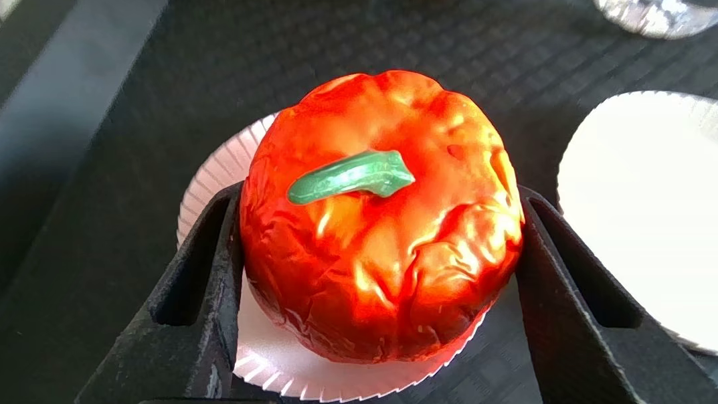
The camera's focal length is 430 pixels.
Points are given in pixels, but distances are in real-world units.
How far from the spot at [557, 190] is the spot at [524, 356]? 6.4 cm.
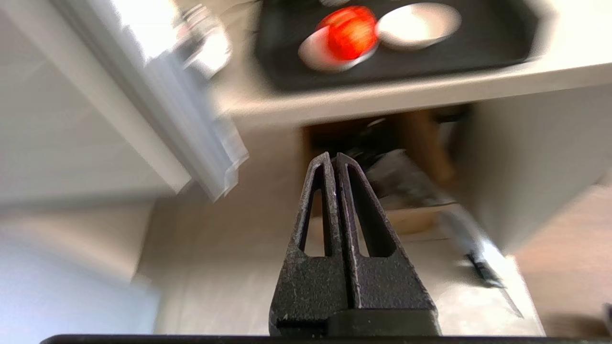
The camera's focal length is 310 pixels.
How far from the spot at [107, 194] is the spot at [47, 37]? 23.3 cm.
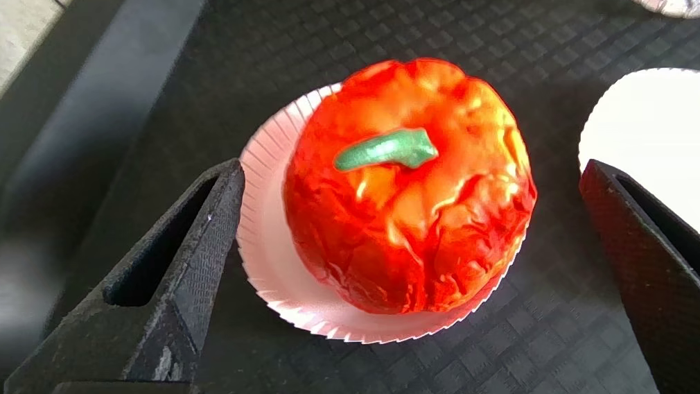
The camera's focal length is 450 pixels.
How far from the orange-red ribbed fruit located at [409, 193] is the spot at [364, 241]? 1.7 cm.
